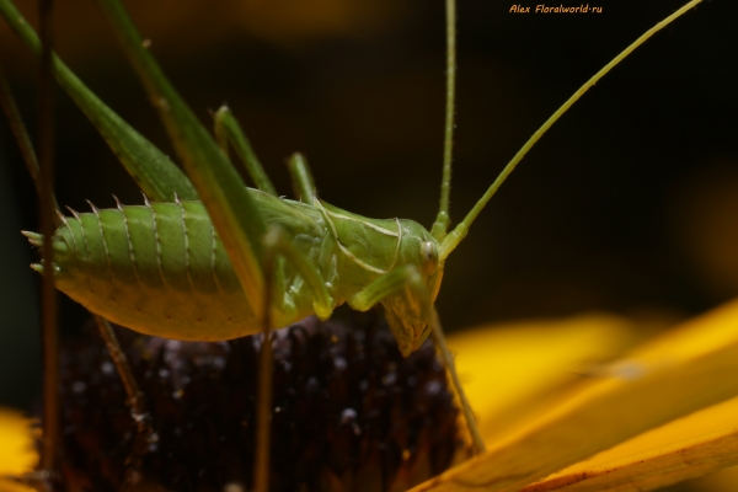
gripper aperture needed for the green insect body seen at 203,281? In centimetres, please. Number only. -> 0.5
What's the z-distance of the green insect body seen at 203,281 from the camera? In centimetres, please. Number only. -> 4.0
